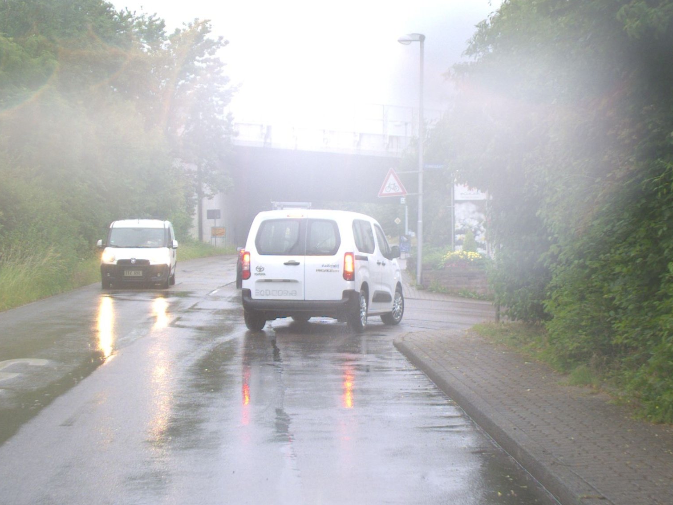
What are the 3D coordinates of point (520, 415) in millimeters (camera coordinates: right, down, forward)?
(1373, 1207, 11393)

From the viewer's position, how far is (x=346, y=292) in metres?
21.8

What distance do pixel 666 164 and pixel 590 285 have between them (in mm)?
2843

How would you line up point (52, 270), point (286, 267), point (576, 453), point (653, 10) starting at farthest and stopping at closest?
point (52, 270) > point (286, 267) > point (653, 10) > point (576, 453)

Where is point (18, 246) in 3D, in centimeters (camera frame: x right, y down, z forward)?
(-698, -14, 3334)

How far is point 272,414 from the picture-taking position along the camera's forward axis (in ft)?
72.0

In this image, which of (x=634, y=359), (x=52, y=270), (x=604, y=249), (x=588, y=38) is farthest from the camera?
(x=52, y=270)

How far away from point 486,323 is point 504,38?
12.8 feet

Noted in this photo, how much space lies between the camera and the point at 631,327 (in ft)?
40.5

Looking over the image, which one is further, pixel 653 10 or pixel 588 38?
pixel 588 38

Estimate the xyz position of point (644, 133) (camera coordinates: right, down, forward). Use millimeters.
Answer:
(2439, -936, 12146)

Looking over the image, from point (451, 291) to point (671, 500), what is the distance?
29.5 meters

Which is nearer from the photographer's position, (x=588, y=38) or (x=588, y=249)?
(x=588, y=38)

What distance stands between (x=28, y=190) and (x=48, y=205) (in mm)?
1014

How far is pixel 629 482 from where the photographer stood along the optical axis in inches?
330

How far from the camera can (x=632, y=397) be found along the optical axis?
12.2 meters

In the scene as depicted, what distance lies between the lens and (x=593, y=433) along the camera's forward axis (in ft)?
33.6

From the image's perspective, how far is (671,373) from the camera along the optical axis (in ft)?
37.0

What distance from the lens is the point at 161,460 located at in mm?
9990

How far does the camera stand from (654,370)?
1259cm

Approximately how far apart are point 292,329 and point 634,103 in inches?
412

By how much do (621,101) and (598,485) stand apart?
4.60m

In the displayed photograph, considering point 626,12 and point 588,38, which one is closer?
point 626,12
